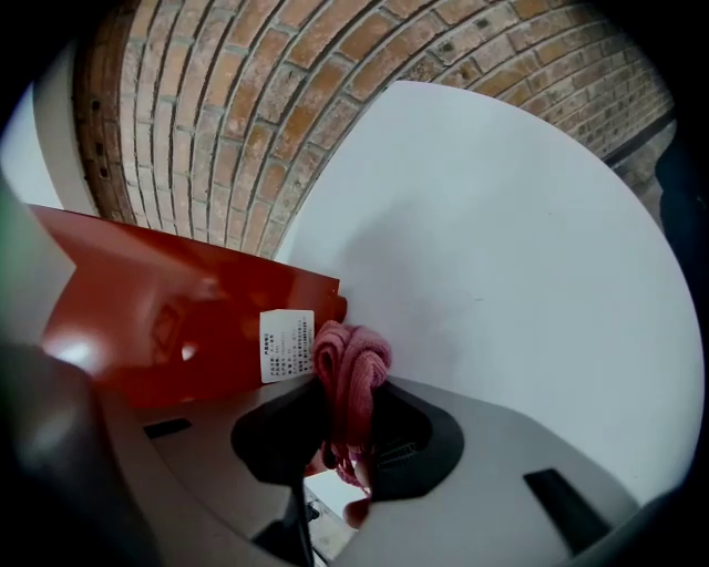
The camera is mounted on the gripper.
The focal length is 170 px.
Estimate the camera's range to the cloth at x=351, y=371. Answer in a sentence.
I'd say 8.7 centimetres.
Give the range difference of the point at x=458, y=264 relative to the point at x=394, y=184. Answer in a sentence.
Depth difference is -5.5 centimetres.
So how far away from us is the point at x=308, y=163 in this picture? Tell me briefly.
Close to 32.3 centimetres.
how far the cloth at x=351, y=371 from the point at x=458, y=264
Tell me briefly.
Roughly 8.8 centimetres in a straight line.
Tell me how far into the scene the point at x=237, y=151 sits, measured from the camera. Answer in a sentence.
The point at x=237, y=151 sits about 26.0 centimetres away.
